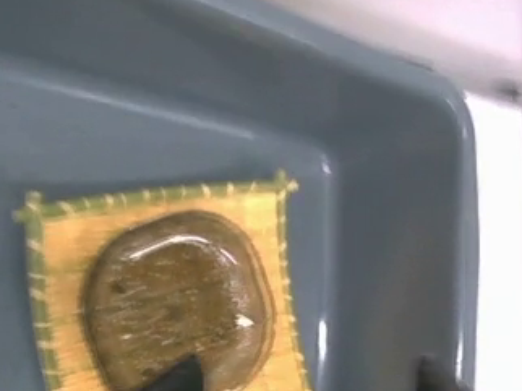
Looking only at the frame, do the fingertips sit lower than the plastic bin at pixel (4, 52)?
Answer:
yes
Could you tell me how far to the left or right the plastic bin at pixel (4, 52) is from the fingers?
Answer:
left by 0.208 m
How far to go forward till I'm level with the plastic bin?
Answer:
0.294 m
